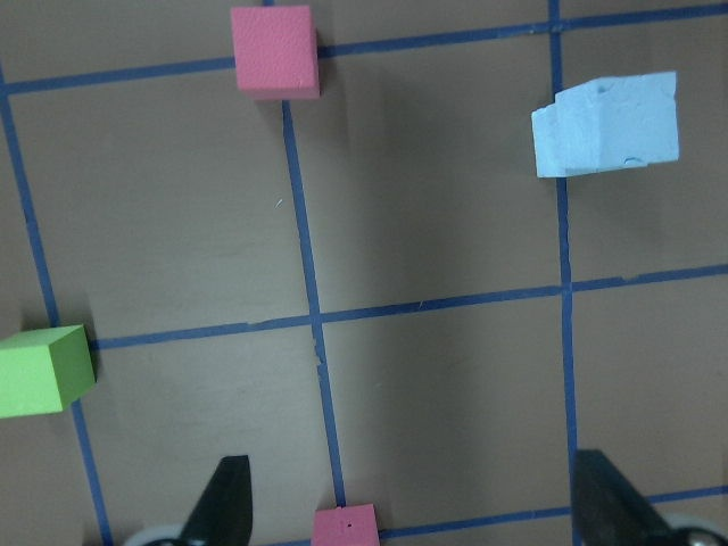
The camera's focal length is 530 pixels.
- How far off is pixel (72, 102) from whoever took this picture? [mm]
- 453 mm
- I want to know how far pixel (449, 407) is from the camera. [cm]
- 51.6 cm
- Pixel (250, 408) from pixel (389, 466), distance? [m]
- 0.149 m
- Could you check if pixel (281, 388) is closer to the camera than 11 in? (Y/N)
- N
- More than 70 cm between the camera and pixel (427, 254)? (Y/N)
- N
